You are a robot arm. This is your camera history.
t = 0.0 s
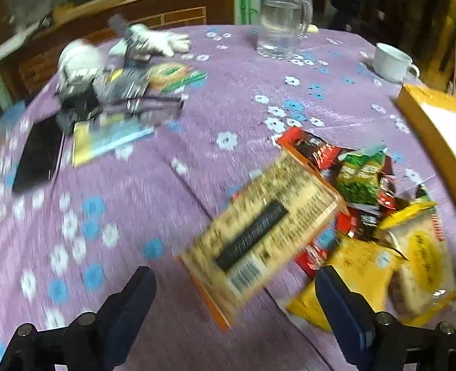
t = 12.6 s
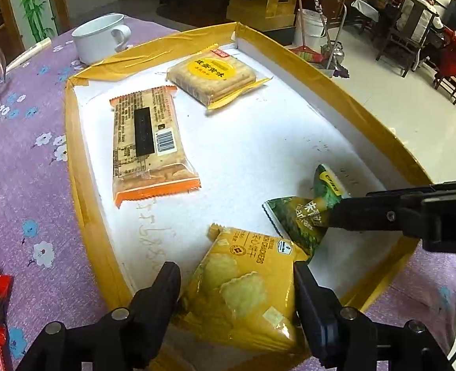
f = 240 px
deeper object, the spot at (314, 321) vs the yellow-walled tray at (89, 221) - The yellow-walled tray at (89, 221).
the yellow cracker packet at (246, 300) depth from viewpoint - 8.8 centimeters.
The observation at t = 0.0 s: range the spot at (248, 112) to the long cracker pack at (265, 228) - 18.4 centimeters.
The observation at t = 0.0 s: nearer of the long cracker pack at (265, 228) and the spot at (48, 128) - The long cracker pack at (265, 228).
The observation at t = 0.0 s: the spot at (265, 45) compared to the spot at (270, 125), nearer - The spot at (270, 125).
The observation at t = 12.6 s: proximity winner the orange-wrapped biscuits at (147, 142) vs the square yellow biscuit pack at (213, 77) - The orange-wrapped biscuits.
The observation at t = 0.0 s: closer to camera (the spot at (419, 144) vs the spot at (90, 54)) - The spot at (419, 144).
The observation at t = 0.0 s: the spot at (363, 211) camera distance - 19.6 centimeters.
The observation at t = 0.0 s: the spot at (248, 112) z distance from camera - 29.6 centimeters.
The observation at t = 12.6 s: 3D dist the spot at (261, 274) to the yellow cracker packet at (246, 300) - 1.3 centimeters.
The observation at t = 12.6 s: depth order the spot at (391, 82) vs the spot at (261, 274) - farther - The spot at (391, 82).
